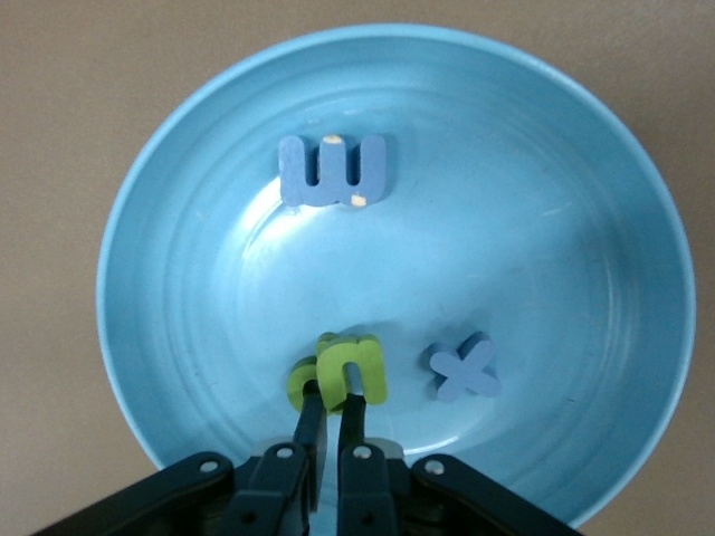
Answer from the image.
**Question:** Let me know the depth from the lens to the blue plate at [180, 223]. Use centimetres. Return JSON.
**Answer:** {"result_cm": 15.8}

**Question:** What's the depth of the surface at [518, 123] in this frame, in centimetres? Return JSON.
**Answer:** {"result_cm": 13.8}

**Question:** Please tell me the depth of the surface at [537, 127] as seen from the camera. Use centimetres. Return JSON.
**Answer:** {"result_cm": 13.6}

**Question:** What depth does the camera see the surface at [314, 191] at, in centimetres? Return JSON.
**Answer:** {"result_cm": 15.2}

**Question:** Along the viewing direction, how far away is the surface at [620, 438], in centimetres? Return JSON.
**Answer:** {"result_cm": 15.3}

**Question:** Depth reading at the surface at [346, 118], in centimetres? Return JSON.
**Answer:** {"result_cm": 14.7}

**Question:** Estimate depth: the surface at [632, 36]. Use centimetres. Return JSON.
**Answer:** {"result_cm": 13.9}

